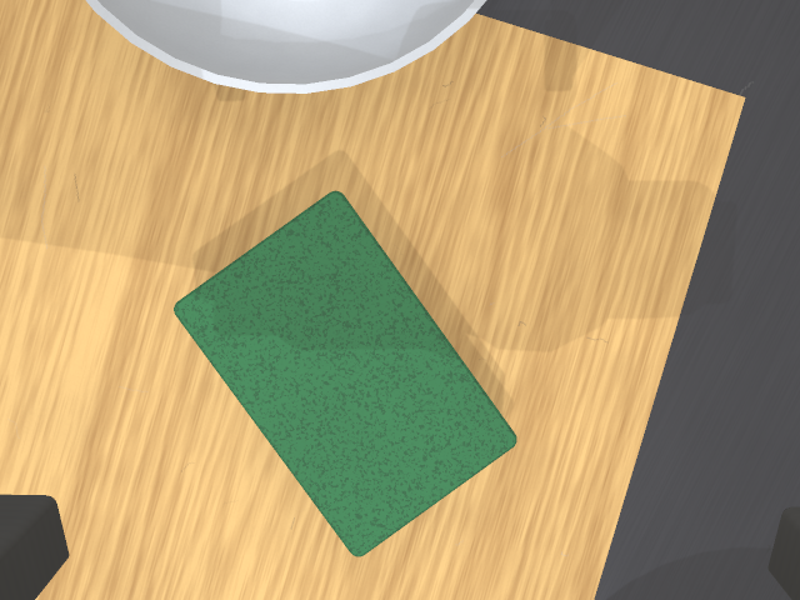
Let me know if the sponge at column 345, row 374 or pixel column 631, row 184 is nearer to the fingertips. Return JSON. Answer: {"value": "sponge at column 345, row 374"}
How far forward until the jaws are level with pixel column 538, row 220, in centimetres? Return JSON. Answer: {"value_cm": 15.5}
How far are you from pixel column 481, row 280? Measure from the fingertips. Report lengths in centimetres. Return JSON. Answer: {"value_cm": 14.9}
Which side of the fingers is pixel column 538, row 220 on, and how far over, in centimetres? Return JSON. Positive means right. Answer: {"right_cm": 5.0}
